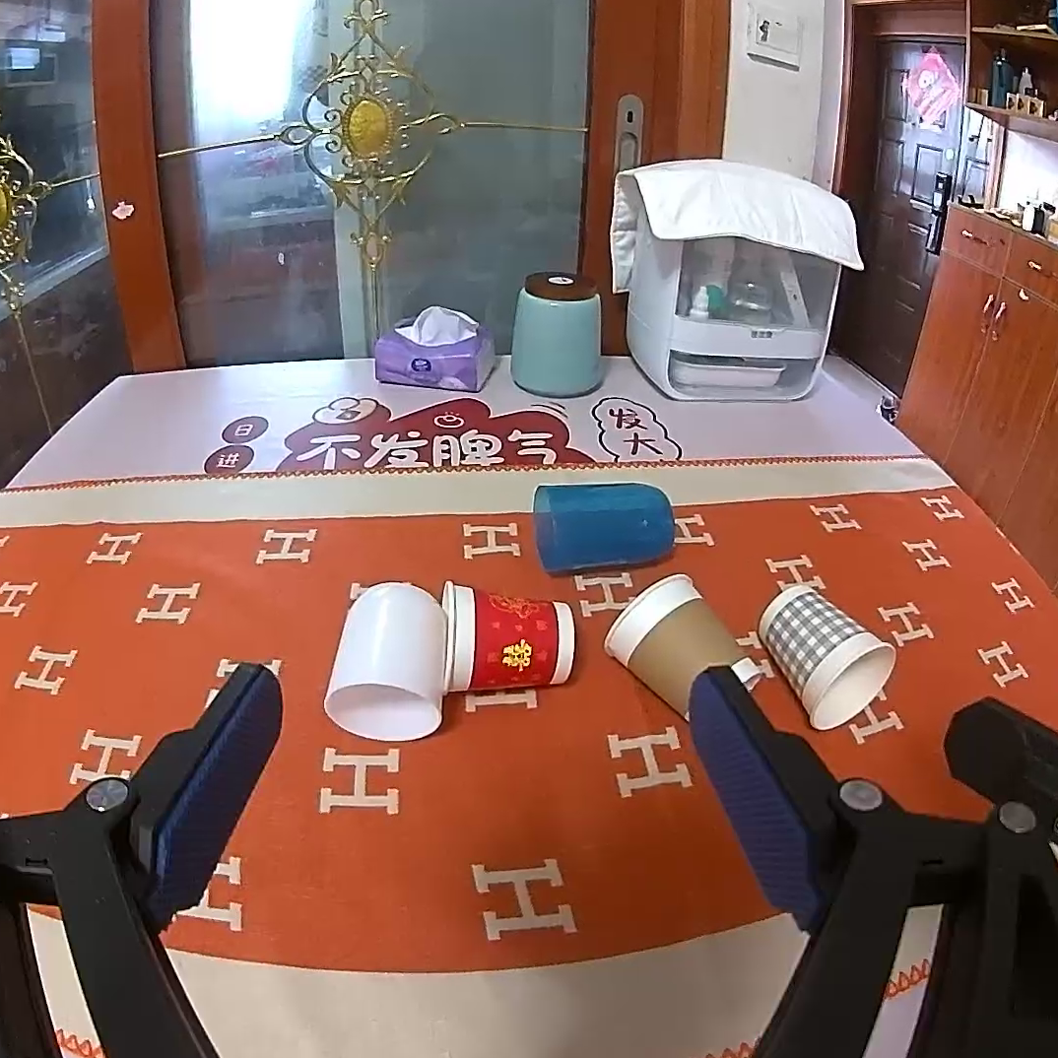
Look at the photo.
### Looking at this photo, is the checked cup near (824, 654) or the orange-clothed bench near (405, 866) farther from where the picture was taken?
The checked cup.

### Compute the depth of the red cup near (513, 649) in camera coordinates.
~35 cm.

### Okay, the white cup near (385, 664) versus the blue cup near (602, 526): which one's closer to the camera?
The white cup.

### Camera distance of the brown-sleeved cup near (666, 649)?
~35 cm.

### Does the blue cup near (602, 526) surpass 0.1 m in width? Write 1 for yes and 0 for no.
0

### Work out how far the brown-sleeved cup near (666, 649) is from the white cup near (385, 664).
~17 cm.

